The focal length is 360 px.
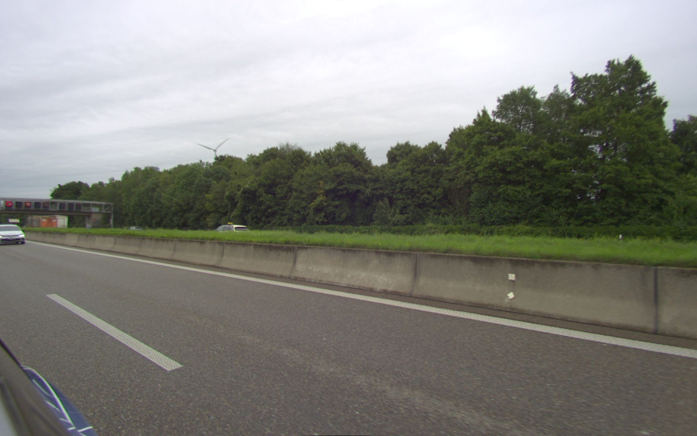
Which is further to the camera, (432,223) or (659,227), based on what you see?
(432,223)

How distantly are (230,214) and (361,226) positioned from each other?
94.9 ft

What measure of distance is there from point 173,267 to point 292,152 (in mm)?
65122

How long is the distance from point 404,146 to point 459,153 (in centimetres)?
1038

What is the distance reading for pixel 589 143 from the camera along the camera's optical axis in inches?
1268

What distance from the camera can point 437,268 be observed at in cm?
656

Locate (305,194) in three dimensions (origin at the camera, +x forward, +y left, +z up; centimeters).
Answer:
(5527, 571, 328)

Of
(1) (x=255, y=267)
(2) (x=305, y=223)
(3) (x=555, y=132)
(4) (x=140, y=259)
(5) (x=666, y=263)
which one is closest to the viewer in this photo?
(5) (x=666, y=263)

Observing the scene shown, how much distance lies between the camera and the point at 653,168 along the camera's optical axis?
28.8 m

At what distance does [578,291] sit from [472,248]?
180 cm

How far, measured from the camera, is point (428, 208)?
139 ft

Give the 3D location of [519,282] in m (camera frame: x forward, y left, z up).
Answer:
(5.69, -2.77, -1.00)

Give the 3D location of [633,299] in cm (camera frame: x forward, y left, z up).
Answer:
(474, -380, -106)

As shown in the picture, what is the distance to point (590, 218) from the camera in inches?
1176

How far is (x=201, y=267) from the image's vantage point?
468 inches

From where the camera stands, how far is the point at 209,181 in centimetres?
7476

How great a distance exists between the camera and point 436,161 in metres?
44.0

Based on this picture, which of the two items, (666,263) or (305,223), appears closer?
(666,263)

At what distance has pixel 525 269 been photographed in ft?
18.6

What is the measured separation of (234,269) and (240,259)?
31cm

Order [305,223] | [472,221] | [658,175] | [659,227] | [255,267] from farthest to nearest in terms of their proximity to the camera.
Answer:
[305,223] → [472,221] → [658,175] → [659,227] → [255,267]

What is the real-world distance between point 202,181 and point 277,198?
2570 cm

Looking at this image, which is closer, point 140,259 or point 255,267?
point 255,267
